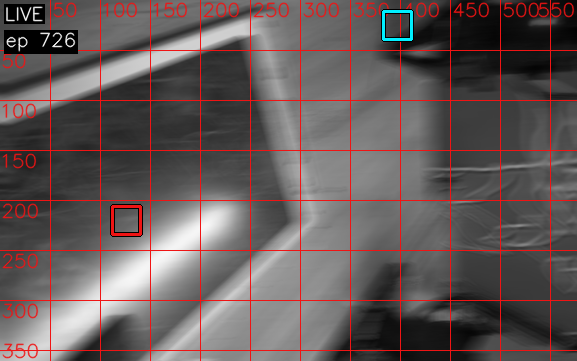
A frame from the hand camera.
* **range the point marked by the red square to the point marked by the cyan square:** 35.2 cm
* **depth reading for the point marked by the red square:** 17.0 cm
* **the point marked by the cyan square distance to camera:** 34.4 cm
